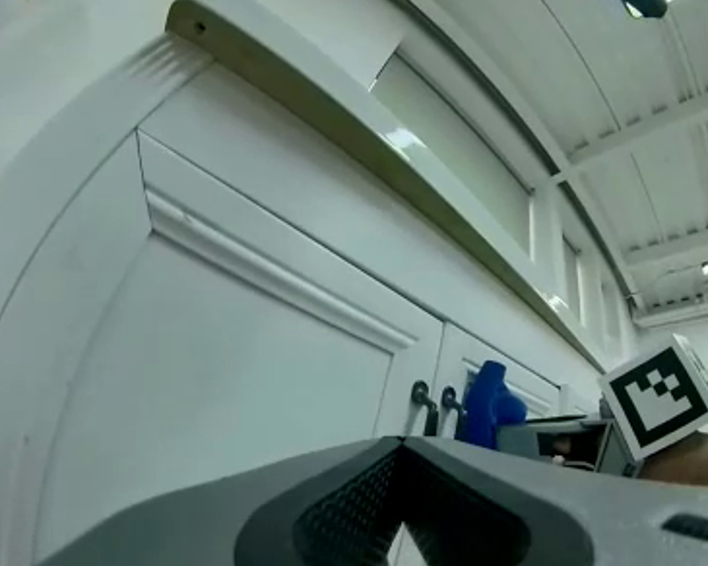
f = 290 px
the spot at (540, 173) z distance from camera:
212.0 centimetres
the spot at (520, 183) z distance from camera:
222.6 centimetres
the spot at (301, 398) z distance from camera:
18.8 centimetres
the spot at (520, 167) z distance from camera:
213.1 centimetres
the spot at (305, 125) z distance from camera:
23.6 centimetres
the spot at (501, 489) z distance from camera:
6.0 centimetres
